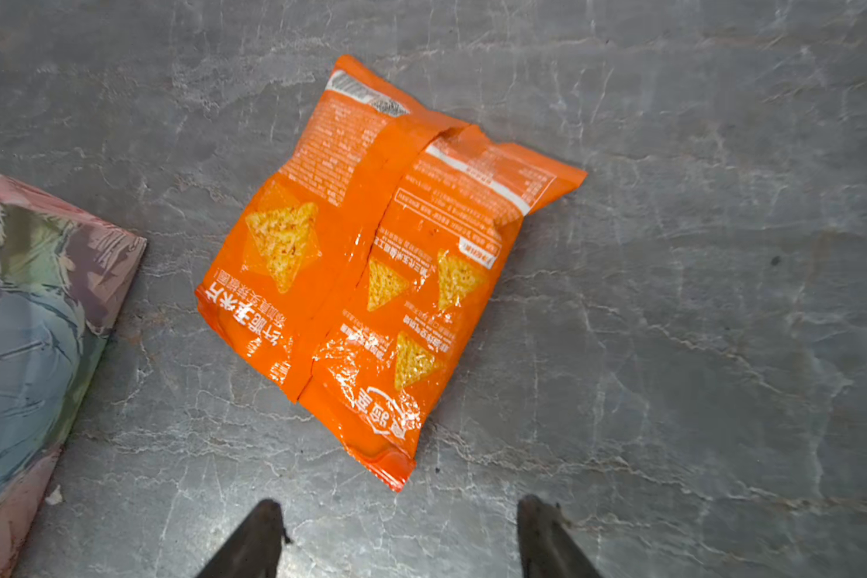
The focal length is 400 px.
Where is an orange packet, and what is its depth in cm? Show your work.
Pixel: (347, 287)
Edge pixels: (292, 401), (457, 119)
Apparent span = sqrt((457 - 292)^2 + (401 - 119)^2) = 327 px
Real span ≈ 14.0 cm
Distance = focal length * real span / apparent span = 400 * 14.0 / 327 = 17.1 cm
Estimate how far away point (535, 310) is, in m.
0.169
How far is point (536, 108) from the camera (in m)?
0.186
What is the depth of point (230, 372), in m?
0.197
